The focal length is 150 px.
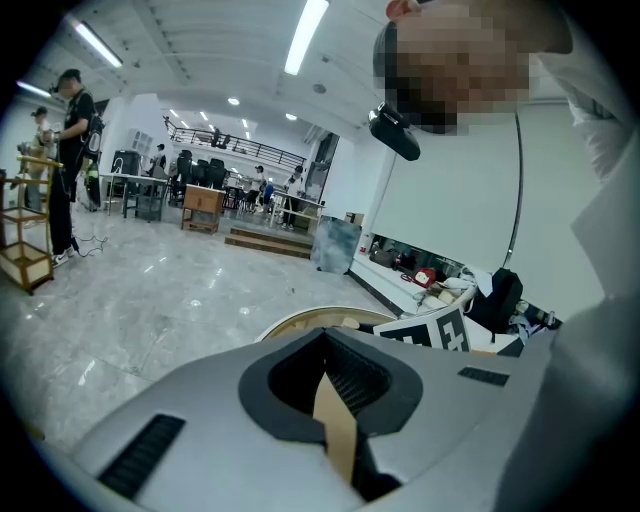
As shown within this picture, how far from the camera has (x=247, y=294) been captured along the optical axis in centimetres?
109.5

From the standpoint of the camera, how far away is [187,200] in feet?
6.065

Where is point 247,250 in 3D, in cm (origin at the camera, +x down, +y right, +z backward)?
(-5.7, -105.5, -205.3)

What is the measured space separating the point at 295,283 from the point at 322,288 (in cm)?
30.1

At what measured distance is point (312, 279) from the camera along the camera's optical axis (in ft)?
5.838

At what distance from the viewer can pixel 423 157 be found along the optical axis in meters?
1.534

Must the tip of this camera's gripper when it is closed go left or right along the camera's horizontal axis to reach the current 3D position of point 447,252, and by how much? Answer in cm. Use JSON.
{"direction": "right", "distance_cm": 124.2}

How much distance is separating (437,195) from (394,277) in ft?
3.436

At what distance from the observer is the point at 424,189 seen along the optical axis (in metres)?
1.517

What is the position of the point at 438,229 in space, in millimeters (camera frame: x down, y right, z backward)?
(-262, 1235, -1341)

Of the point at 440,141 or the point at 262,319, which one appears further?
the point at 440,141

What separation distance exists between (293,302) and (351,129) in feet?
11.230

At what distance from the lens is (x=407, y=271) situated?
1.744 metres

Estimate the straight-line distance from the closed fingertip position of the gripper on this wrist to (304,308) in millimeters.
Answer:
1124

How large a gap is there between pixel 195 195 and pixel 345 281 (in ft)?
8.704

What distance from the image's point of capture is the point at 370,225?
2186 mm

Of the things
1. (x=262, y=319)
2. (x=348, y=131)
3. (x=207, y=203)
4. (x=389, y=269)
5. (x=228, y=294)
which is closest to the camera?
(x=262, y=319)

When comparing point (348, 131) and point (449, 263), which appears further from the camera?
point (348, 131)

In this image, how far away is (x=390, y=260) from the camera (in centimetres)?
176.1

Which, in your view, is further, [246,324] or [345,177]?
[345,177]

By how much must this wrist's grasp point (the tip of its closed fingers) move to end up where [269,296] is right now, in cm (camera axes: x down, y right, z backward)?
(29.1, -42.6, -106.4)

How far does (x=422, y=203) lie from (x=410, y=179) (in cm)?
42.5

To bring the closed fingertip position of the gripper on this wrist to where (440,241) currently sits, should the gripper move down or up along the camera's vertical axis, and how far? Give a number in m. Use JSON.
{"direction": "up", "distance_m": 0.186}

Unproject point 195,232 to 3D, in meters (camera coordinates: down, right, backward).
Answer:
(-0.363, -2.062, -2.061)

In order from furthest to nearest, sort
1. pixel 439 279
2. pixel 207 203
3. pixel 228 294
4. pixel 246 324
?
pixel 207 203, pixel 439 279, pixel 228 294, pixel 246 324

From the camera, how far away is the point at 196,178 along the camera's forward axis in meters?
2.402

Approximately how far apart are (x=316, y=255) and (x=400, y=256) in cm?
118.9
